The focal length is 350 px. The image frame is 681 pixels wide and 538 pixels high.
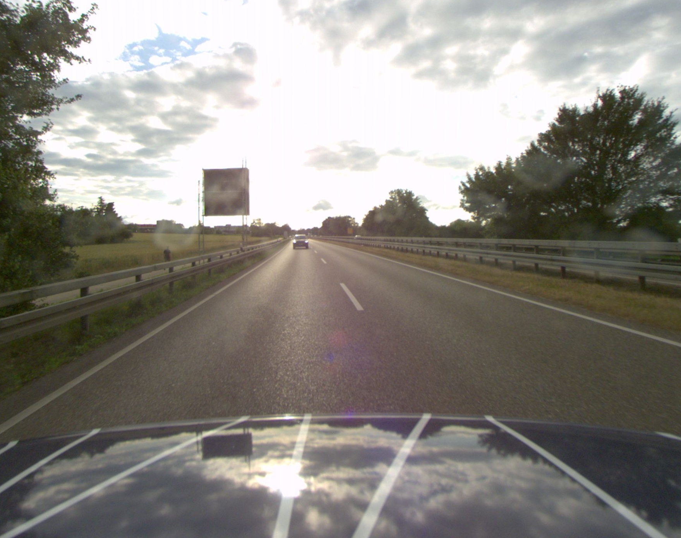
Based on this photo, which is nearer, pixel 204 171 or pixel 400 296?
pixel 400 296

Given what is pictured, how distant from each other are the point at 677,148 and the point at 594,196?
4814 millimetres

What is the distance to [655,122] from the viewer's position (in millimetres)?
23787

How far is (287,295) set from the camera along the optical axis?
32.1 ft

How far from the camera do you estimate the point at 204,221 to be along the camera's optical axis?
2596 centimetres

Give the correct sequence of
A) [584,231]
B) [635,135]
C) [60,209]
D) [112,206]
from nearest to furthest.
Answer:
[60,209], [635,135], [584,231], [112,206]

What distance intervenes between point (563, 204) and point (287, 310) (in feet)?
89.0

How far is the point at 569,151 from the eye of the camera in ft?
86.2

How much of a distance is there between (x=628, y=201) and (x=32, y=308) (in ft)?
112

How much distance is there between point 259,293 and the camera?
404 inches

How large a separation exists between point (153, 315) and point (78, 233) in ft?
10.6

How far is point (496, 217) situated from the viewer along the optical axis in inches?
1670

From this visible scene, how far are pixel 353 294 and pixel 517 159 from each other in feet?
115

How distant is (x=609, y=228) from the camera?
26.0m

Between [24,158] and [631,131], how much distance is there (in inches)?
1259

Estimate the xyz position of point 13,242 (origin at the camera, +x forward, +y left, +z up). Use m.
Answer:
(6.58, 6.72, 0.51)

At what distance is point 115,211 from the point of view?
67.3m

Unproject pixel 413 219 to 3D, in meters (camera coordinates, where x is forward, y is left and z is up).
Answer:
(66.70, -13.07, 9.37)

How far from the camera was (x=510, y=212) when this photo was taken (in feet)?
112

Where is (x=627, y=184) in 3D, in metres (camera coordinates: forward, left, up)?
(24.72, -18.65, 5.69)

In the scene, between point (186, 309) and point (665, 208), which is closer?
point (186, 309)

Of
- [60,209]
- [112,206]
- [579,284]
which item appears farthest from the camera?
[112,206]
